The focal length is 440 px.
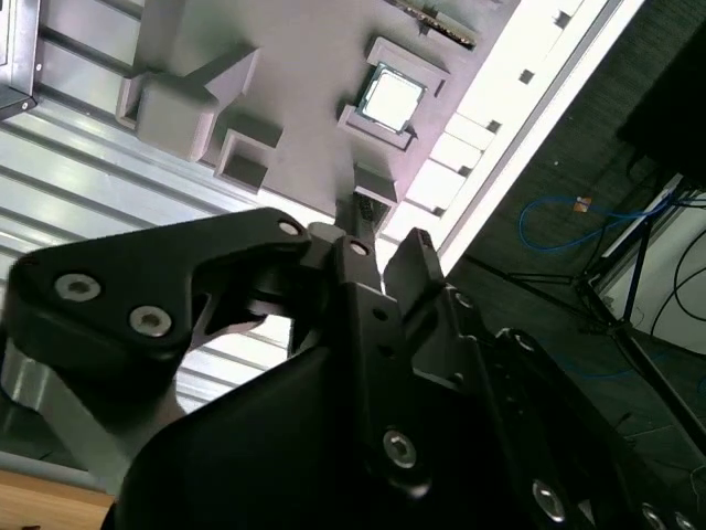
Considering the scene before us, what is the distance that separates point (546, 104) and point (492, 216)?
3.482ft

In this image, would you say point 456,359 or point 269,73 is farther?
point 269,73

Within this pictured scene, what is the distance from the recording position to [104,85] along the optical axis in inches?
12.33

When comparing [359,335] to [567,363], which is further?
[567,363]

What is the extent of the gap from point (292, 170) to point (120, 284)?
0.280 metres

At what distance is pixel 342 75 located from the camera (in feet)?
0.997

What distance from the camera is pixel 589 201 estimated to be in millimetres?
1310

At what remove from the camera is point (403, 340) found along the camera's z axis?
90 mm

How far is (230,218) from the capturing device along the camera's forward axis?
0.105 meters

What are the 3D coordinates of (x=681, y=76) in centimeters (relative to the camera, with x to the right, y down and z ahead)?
(82.7, -46.7, 108.5)

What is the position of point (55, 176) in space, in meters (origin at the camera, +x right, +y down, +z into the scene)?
(-0.240, -0.070, 0.350)

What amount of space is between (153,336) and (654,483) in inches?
3.94

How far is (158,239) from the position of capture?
0.087m

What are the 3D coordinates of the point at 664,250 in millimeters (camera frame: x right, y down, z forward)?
(893, -35, 1234)

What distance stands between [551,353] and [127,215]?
1606mm

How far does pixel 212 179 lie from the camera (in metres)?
0.353

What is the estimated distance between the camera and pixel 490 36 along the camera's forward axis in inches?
11.47

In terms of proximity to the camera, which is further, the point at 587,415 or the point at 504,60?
the point at 504,60

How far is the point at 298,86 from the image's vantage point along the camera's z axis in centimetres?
30.7

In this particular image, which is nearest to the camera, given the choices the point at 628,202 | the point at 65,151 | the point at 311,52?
the point at 311,52

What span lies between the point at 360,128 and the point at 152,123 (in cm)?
16.4

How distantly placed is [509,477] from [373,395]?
0.025 m

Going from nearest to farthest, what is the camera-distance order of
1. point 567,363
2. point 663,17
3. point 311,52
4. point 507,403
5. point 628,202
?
point 507,403, point 311,52, point 663,17, point 628,202, point 567,363
